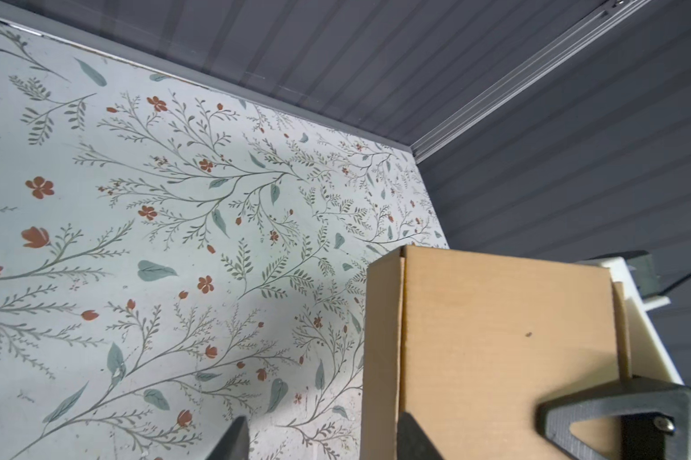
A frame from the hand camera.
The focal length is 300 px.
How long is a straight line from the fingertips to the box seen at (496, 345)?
The box seen at (496, 345) is located 10.3 centimeters from the end effector's fingertips.
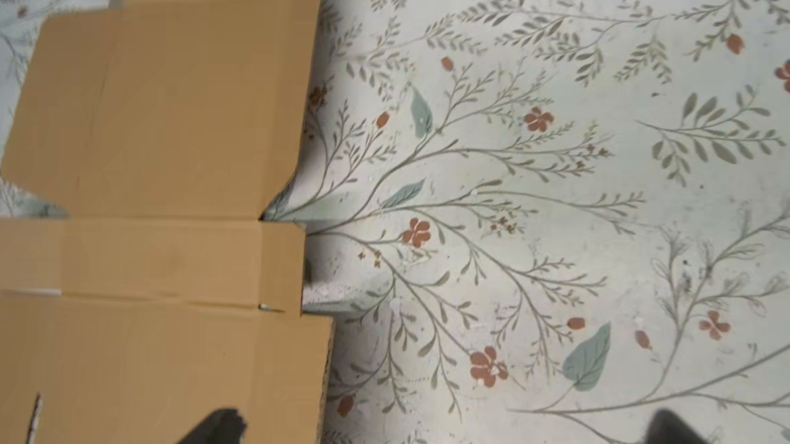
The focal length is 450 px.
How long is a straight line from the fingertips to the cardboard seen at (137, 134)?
The cardboard seen at (137, 134) is located 31.9 centimeters from the end effector's fingertips.
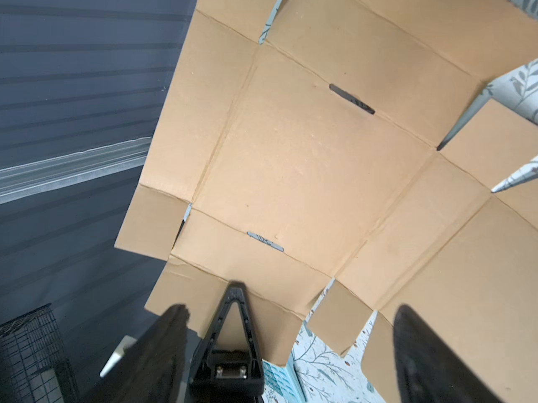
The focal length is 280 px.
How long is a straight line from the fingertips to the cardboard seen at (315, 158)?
The cardboard seen at (315, 158) is located 15.8 centimeters from the end effector's fingertips.
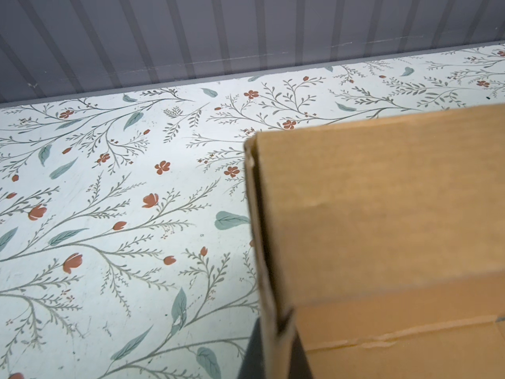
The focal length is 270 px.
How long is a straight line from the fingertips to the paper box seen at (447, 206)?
The paper box seen at (447, 206) is located 7.0 centimeters from the end effector's fingertips.
